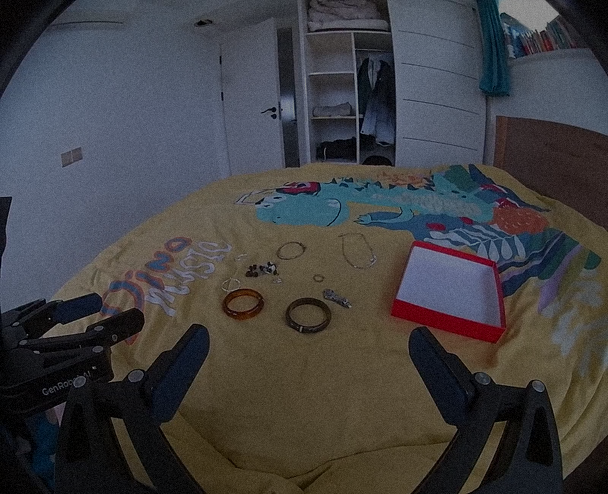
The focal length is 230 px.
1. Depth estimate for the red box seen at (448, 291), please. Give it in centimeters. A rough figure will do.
40 centimeters.
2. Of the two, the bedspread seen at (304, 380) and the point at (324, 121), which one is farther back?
The point at (324, 121).
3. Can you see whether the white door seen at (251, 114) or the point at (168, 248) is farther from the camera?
The white door seen at (251, 114).
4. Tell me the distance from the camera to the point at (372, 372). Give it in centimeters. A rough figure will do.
28 centimeters.
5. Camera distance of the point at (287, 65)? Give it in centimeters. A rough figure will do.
160 centimeters.
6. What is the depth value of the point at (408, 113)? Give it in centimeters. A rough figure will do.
132 centimeters.
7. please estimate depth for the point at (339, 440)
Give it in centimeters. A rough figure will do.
20 centimeters.
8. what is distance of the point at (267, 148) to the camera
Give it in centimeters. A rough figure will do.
197 centimeters.
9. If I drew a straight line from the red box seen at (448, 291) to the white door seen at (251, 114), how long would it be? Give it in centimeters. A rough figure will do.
222 centimeters.
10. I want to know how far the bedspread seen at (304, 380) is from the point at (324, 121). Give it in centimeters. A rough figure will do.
204 centimeters.
